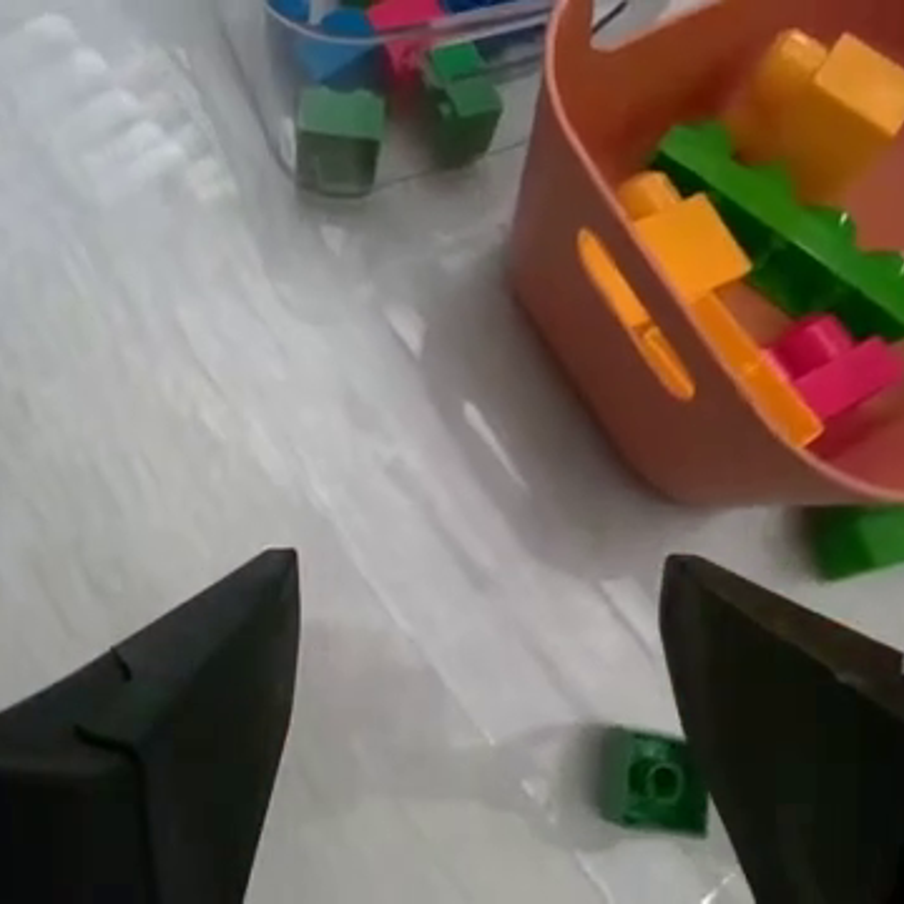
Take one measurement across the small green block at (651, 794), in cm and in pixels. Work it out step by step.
Physical size ≈ 3.4 cm
Edge pixels: (647, 830), (660, 733)
Size in the image = √((660 − 647)² + (830 − 733)²) = 98 px
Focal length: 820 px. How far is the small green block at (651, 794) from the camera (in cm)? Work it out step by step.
Depth = focal length × physical size / size in the image = 820 × 3.4 / 98 = 28.4 cm
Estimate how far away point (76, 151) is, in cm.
32.9
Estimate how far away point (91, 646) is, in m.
0.288
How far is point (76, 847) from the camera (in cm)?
5.1
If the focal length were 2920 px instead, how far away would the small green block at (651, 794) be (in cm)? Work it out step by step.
Depth = focal length × physical size / size in the image = 2920 × 3.4 / 98 = 101.3 cm
